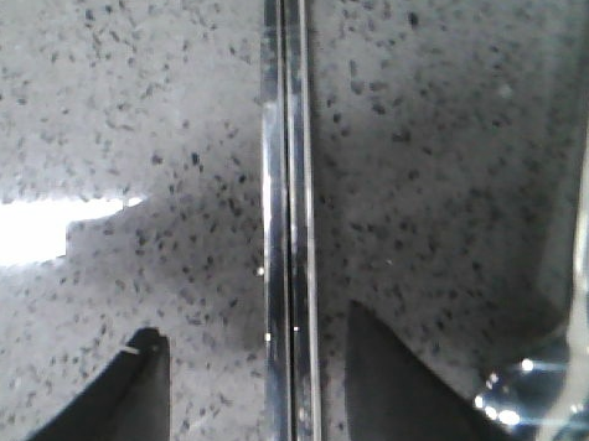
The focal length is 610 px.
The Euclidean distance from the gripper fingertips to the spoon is 8.4 centimetres.
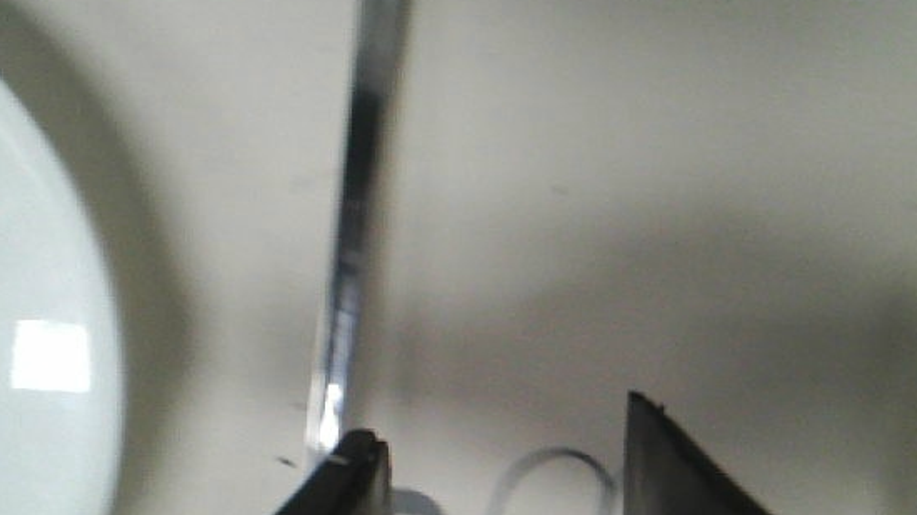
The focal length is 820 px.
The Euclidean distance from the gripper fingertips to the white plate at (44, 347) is 11.2 centimetres.
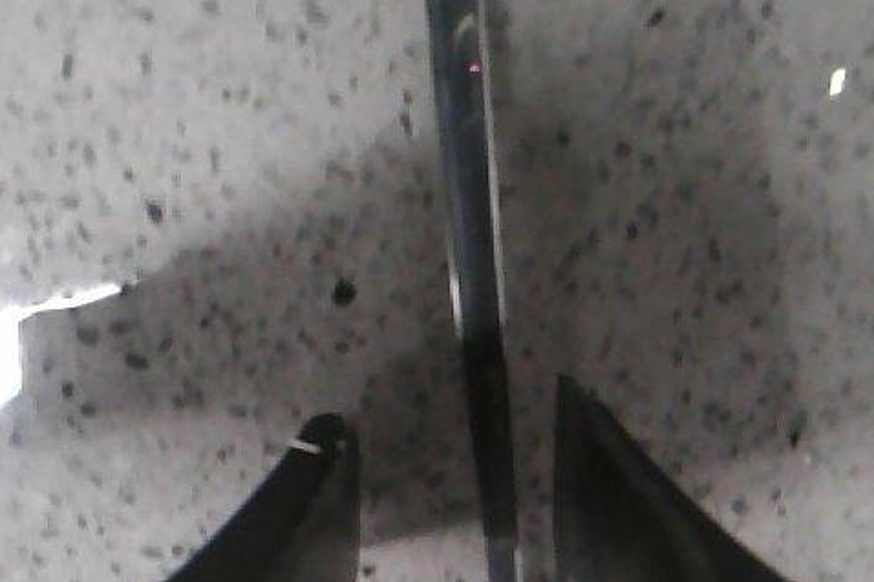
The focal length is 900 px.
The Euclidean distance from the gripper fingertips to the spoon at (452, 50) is 5.6 centimetres.
